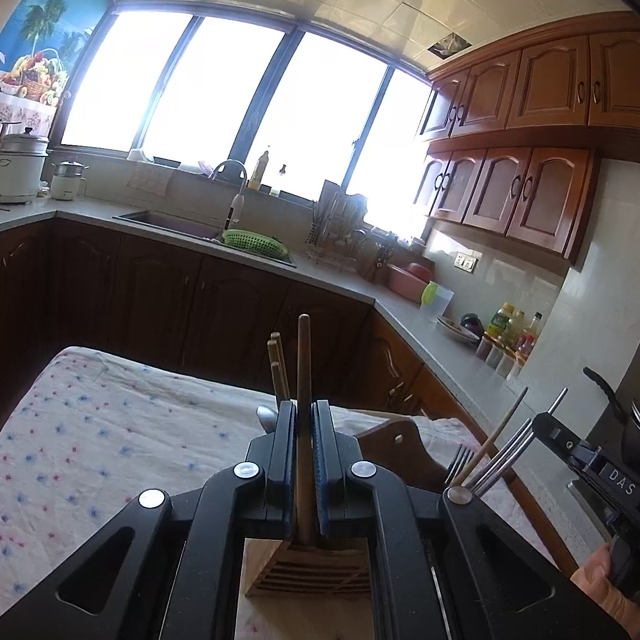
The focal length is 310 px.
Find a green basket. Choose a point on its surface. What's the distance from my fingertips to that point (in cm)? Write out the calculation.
Where the fingertips would meet: pixel (303, 412), depth ≈ 13.1 cm
Green basket: pixel (247, 241), depth ≈ 120.1 cm
Ahead = object depth - fingertip depth = 120.1 - 13.1 = 107.0 cm
Right of the fingertips ≈ -22.9 cm
Down from the fingertips ≈ -40.4 cm
Straight-line distance = √(ahead² + right² + down²) = √(107.0² + (-22.9)² + (-40.4)²) = 116.6 cm
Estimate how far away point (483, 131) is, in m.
0.938
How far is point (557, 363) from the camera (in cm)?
68.4
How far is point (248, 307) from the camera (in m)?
1.202
